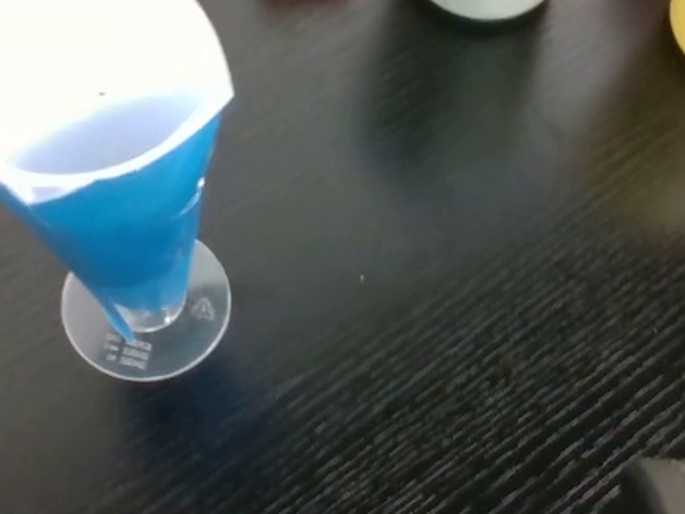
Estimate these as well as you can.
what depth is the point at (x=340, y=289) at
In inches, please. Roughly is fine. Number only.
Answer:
12
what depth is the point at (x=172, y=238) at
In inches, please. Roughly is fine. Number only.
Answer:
9
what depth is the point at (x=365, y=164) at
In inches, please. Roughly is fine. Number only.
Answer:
13
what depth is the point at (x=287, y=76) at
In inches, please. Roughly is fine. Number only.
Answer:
14
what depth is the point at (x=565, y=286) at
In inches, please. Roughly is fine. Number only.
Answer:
13
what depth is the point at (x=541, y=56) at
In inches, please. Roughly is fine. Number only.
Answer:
14
